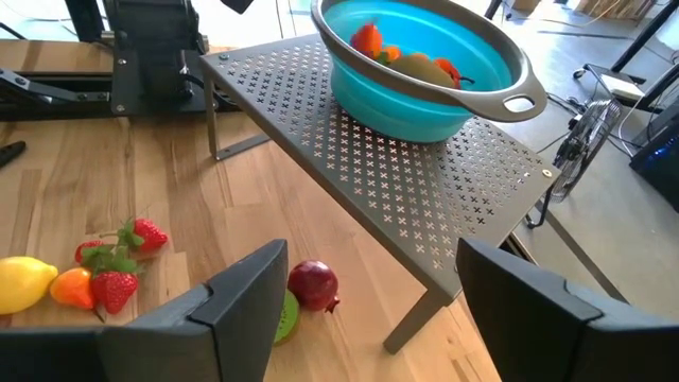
Pushing the red strawberry located at (114, 284) from its right side in the image, would it travel toward the edge or the middle of the photo?
1: the middle 2: the edge
-> 2: the edge
If you stood behind the lens, would the brown kiwi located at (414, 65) be on your right compared to the orange fruit located at (69, 288)?
1: no 2: yes
-> 2: yes
If a robot asked for the item further right, in the camera's view, chose wrongly, which did it take, the orange fruit located at (69, 288) or the brown kiwi?
1: the orange fruit 2: the brown kiwi
-> 1: the orange fruit
